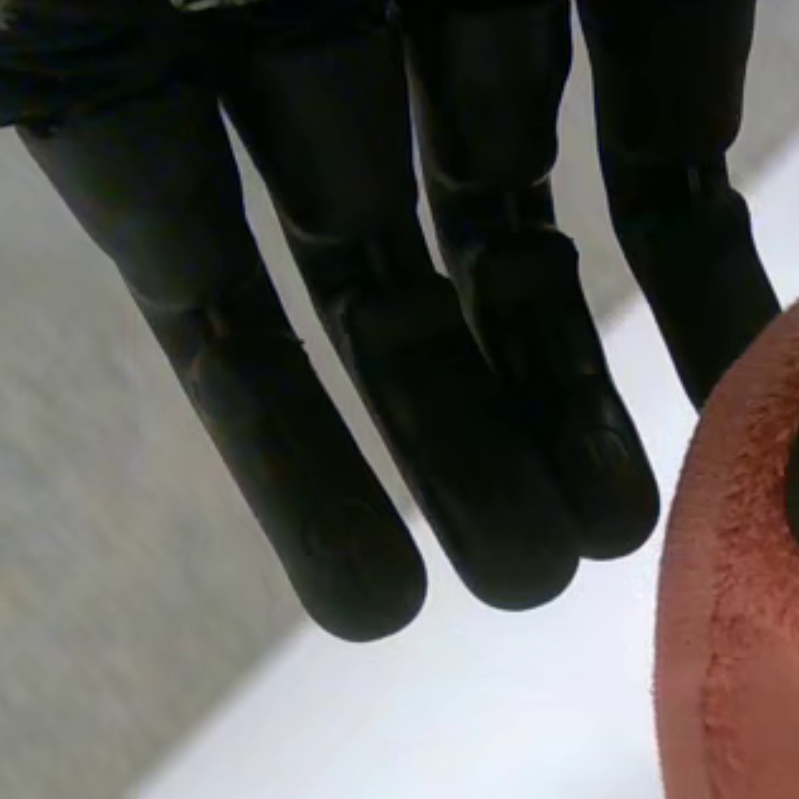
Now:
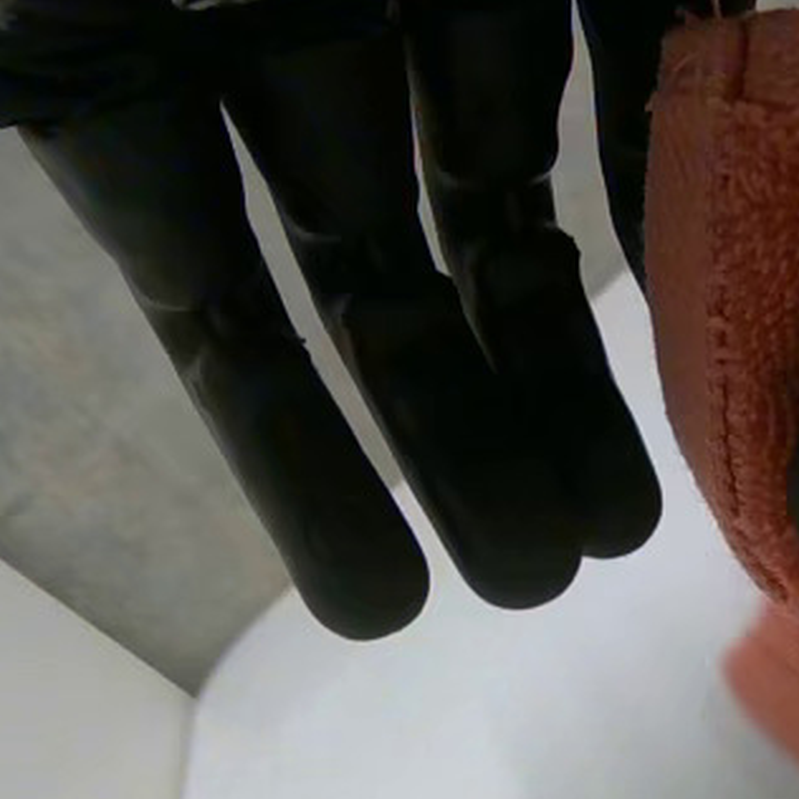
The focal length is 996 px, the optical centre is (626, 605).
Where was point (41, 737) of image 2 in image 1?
out of view
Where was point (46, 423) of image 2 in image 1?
out of view
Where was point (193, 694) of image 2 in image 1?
out of view
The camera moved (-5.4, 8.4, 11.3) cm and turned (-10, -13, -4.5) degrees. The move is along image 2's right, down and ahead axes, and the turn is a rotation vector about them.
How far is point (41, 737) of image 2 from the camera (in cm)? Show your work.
In image 1: out of view, so can't triangulate
Estimated depth ~ 43.4 cm
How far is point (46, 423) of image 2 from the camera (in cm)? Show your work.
In image 1: out of view, so can't triangulate
Estimated depth ~ 52.9 cm
